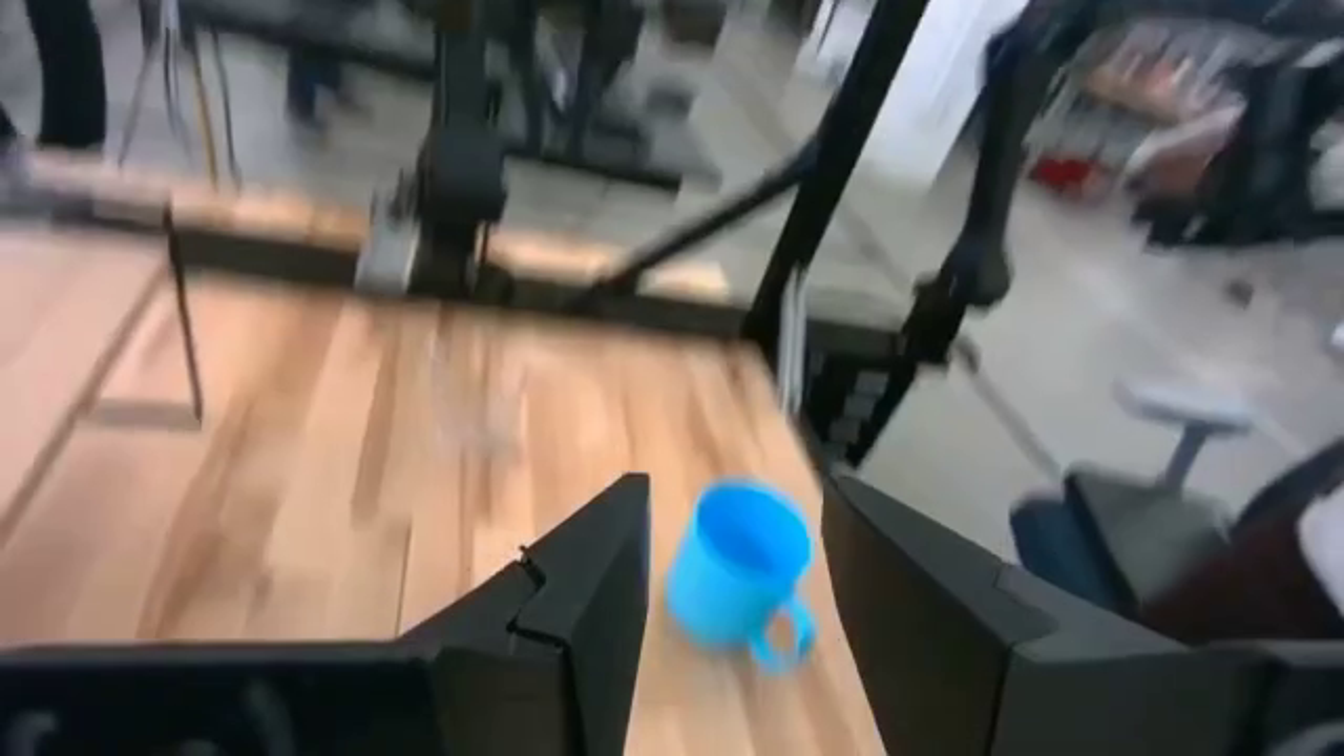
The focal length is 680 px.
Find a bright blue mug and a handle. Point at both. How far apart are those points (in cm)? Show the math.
Bright blue mug: pixel (740, 578), depth ≈ 42.7 cm
Handle: pixel (778, 662), depth ≈ 48.8 cm
Difference across the image ≈ 8.5 cm
Depth difference = 48.8 − 42.7 = 6.1 cm
Total distance = √(difference across the image² + depth difference²) = √(8.5² + 6.1²) = 10.5 cm
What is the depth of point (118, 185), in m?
0.679
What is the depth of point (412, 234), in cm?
70.9
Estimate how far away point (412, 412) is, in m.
0.575
